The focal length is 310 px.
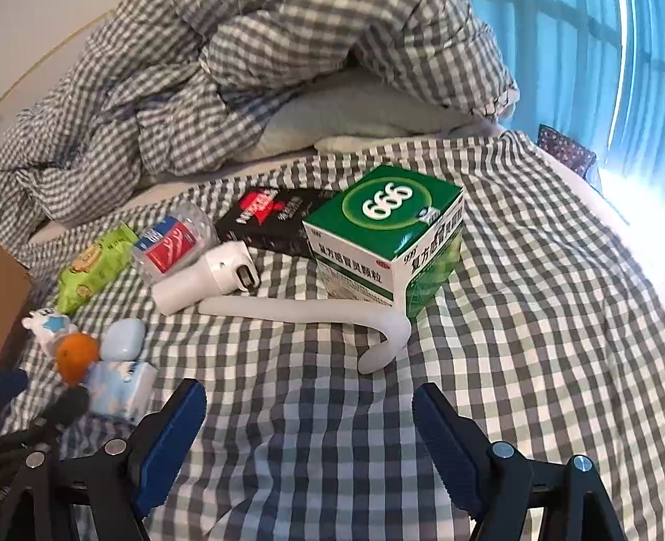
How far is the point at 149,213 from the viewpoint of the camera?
1.350 feet

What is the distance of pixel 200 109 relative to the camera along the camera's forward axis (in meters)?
0.381

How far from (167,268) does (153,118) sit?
0.308 meters

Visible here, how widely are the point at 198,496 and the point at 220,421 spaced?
5.7 centimetres

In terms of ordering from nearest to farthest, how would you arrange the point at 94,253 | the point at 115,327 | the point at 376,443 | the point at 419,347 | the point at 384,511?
the point at 384,511
the point at 376,443
the point at 419,347
the point at 115,327
the point at 94,253

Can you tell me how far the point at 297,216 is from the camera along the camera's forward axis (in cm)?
29.8

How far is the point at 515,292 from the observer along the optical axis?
0.218 metres

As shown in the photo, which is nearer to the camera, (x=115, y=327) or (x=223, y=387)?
(x=223, y=387)

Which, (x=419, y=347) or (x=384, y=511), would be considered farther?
(x=419, y=347)

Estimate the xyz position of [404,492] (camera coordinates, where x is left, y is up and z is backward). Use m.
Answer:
(-0.043, -0.123, -0.140)

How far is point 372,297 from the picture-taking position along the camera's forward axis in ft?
0.676

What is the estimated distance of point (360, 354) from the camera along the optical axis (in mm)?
215

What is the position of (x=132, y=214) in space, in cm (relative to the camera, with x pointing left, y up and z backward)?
(31.9, 9.8, -42.6)

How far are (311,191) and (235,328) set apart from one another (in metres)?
0.162

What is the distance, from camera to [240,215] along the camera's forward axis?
1.049ft

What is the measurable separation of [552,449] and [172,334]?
0.312 m

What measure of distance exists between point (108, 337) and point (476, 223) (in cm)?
37.8

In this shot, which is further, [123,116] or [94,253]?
[123,116]

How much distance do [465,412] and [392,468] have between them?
0.056 m

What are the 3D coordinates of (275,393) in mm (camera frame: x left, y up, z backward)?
(37, -80, -192)

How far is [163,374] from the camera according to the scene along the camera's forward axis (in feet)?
0.725

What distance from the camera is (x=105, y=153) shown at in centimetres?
40.3

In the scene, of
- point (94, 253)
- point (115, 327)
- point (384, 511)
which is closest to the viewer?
point (384, 511)
